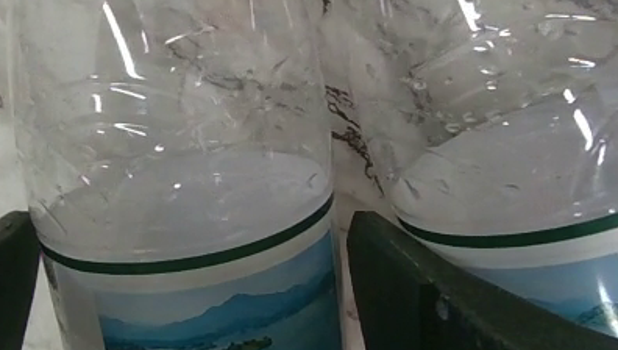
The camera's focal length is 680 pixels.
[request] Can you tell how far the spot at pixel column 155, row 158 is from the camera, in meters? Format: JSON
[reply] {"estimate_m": 0.117}
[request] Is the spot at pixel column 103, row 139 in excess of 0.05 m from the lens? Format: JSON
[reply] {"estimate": true}
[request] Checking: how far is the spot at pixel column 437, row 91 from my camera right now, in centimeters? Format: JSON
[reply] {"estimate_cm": 16.5}
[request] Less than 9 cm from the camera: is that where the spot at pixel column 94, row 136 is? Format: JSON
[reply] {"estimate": false}
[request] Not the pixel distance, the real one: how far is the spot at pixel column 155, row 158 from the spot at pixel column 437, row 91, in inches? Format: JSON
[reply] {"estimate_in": 3.0}
